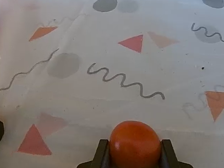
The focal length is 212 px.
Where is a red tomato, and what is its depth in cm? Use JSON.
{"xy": [135, 145], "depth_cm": 10.8}
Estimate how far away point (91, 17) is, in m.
0.23
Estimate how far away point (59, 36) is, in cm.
20.7
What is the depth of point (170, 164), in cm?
9.6
